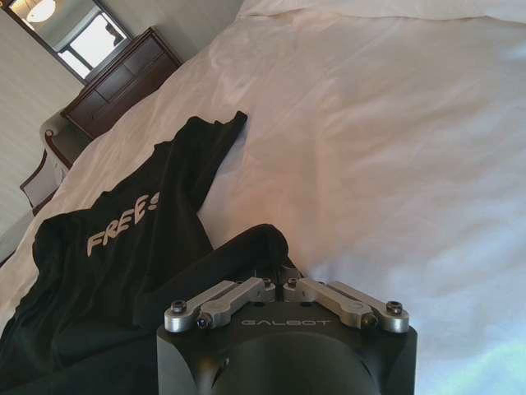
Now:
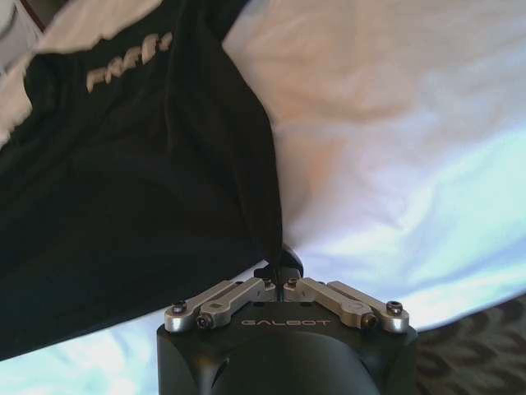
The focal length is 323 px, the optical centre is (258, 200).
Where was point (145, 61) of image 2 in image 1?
[136, 221]
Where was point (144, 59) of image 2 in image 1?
[135, 219]
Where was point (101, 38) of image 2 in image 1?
[103, 192]
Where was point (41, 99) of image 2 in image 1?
[47, 266]
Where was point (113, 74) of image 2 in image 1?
[109, 236]
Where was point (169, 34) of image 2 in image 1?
[157, 193]
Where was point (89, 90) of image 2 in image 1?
[88, 255]
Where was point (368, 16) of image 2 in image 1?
[327, 184]
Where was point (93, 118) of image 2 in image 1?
[88, 293]
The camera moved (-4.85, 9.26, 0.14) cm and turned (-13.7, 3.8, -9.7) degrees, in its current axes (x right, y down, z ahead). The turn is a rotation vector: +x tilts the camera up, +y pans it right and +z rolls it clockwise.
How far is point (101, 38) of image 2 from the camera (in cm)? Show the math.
Match in image 1: (103, 192)
Lens distortion: small
With the camera's turn undone = (103, 192) rotated by (13.7, -3.8, 9.7) degrees = (78, 81)
Shift in y = 81 − 38 = 43 px
Pixels from centre = 81 − 200 = -119 px
Depth = (focal length × move down − pixels from centre × move ahead) / shift = (323 × 9.26 − (-119) × 0.14) / 43 = (2990.98 − (-16.66)) / 43 = 3007.64 / 43 = 69.9 cm
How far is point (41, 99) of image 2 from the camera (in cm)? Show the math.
Match in image 1: (47, 266)
Lens distortion: small
With the camera's turn undone = (47, 266) rotated by (13.7, -3.8, 9.7) degrees = (15, 150)
Shift in y = 150 − 99 = 51 px
Pixels from centre = 150 − 200 = -50 px
Depth = (focal length × move down − pixels from centre × move ahead) / shift = (323 × 9.26 − (-50) × 0.14) / 51 = (2990.98 − (-7)) / 51 = 2997.98 / 51 = 58.8 cm
